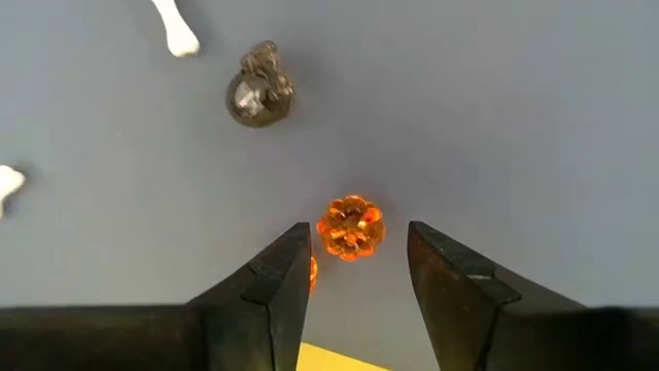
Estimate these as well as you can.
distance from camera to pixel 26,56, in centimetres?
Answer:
11.0 centimetres
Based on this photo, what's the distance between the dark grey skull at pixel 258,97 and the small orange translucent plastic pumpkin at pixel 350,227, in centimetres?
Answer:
5.2 centimetres
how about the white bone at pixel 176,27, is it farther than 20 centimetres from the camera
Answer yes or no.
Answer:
No
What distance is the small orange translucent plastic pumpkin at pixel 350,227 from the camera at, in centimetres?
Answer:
11.5 centimetres
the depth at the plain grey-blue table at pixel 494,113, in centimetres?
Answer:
10.7 centimetres
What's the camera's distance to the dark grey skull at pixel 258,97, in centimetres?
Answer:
9.9 centimetres
